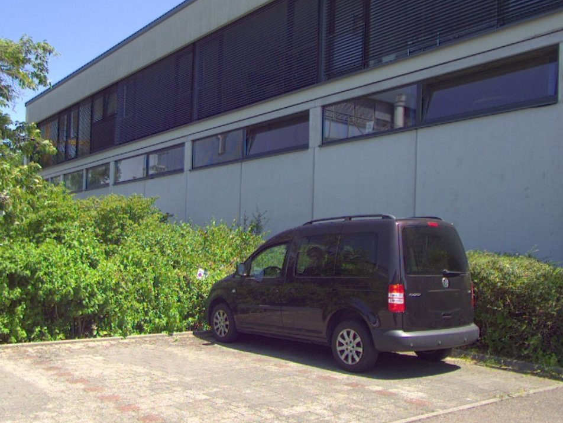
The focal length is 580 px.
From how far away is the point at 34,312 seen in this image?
8242 mm

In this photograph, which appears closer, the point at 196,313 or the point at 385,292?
the point at 385,292

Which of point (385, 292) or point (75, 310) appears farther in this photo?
point (75, 310)

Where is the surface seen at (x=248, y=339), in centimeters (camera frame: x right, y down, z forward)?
(-54, 195, 922)

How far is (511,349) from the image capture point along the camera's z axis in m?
8.15

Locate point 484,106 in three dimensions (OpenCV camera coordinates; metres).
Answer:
(3.66, -1.84, 11.66)

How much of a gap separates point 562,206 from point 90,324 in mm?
7917

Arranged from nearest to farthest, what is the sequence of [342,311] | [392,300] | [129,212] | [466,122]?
1. [392,300]
2. [342,311]
3. [466,122]
4. [129,212]

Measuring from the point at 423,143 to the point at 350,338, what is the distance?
6.19m

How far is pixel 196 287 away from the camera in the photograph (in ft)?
34.2

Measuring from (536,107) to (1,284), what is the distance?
9.19 meters

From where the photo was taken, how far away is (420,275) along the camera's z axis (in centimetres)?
722

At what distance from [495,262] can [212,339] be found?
4185mm

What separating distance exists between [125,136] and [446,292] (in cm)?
1803

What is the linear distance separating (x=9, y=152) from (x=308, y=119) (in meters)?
7.24

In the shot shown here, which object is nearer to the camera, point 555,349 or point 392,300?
point 392,300

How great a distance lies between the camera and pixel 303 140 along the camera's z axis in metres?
15.2

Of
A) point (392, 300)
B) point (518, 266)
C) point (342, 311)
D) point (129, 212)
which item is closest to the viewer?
point (392, 300)

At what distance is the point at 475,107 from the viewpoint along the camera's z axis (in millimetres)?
11834

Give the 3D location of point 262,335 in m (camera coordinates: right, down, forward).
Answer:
(-0.34, 1.96, 9.60)

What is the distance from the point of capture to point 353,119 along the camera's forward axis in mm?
14521

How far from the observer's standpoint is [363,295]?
719cm

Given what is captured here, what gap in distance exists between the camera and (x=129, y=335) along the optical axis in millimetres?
8854
